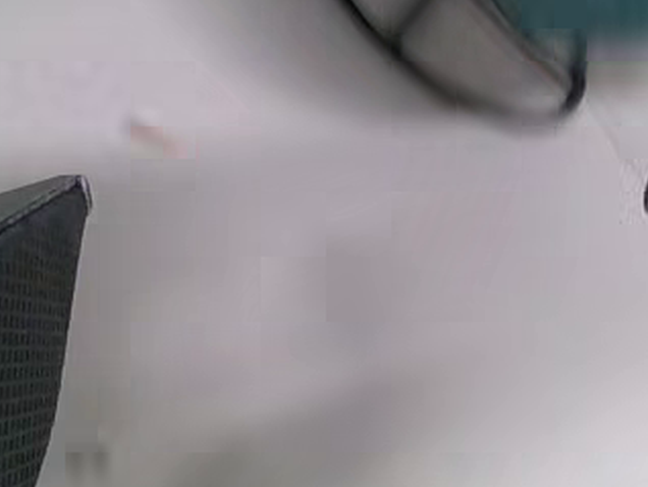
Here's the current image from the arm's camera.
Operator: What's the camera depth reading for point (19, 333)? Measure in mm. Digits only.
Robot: 77
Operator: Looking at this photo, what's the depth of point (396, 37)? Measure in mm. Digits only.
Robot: 242
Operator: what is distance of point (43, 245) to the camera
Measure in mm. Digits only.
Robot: 85
